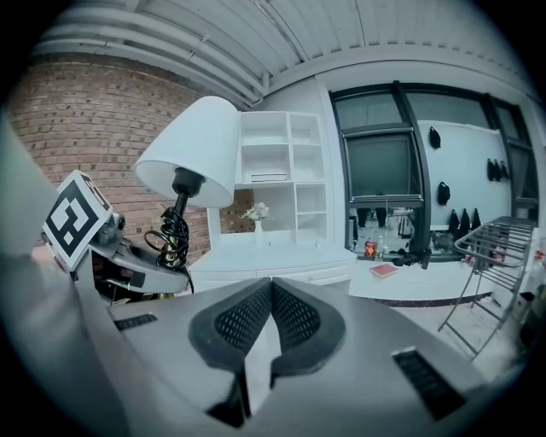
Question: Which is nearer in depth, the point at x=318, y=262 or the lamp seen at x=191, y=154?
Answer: the lamp seen at x=191, y=154

